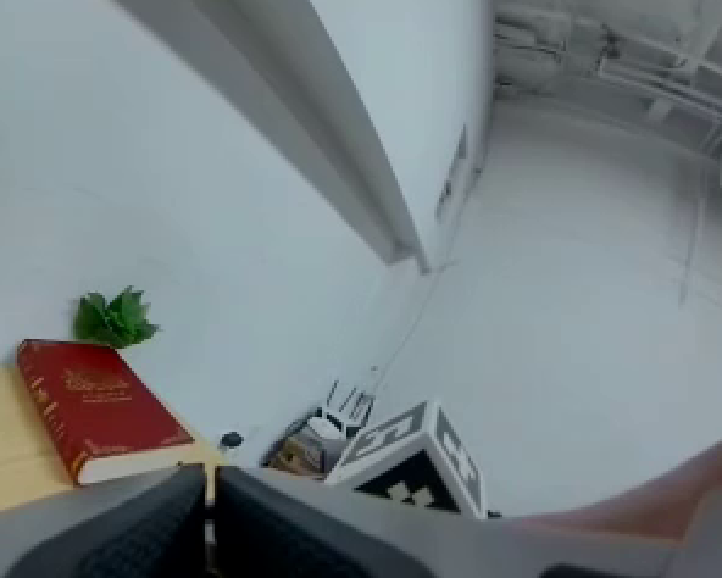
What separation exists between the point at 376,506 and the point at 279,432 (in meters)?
1.89

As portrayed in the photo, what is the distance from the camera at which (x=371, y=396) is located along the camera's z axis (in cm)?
267.7

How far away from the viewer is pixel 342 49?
669 mm

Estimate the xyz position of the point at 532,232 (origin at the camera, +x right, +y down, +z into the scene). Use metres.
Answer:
(1.264, -0.394, 2.800)

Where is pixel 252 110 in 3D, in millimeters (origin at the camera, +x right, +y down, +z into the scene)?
(-211, -389, 728)

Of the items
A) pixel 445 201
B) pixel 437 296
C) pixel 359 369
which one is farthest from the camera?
pixel 437 296

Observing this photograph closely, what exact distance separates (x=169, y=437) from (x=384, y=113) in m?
0.91

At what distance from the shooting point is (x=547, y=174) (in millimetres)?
2859

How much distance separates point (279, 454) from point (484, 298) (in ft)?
5.84

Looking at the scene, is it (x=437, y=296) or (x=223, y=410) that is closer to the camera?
(x=223, y=410)

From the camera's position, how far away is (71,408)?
36.1 centimetres

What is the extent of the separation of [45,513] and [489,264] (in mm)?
2949

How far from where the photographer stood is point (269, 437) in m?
1.70

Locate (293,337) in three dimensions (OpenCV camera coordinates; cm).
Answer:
(-25.3, 19.2, 143.4)

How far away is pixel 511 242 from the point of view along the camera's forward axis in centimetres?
282.1

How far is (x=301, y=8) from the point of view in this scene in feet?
1.79

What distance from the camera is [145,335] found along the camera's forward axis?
61.9 centimetres

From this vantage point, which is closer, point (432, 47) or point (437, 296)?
point (432, 47)

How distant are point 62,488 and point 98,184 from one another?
449 mm

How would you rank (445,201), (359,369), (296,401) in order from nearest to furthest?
(296,401) < (445,201) < (359,369)

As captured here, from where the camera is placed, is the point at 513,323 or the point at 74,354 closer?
the point at 74,354

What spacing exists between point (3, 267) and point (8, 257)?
0.02 metres

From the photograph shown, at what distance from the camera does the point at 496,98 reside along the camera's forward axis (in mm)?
3043
